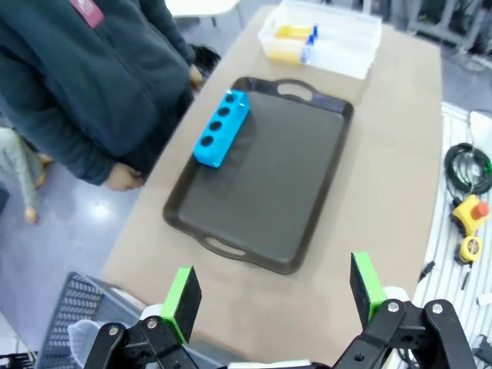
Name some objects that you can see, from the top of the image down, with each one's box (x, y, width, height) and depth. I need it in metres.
1. clear plastic bin: [258, 0, 123, 79]; 0.681 m
2. blue block with holes: [194, 90, 56, 78]; 0.538 m
3. black coiled cable: [444, 143, 48, 54]; 0.613 m
4. yellow tape measure: [459, 236, 24, 27]; 0.507 m
5. gray plastic basket: [35, 272, 106, 97]; 0.454 m

